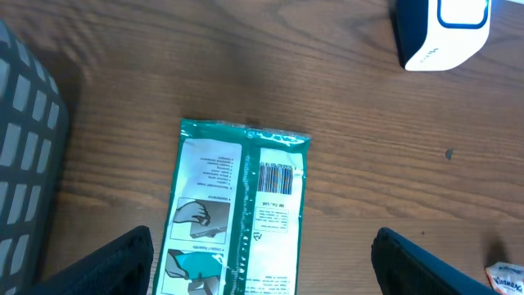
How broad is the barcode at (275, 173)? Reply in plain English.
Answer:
Edge to edge, the barcode at (275, 173) spans 35 mm.
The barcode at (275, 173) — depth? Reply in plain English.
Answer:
The distance between the lens and the barcode at (275, 173) is 278 mm.
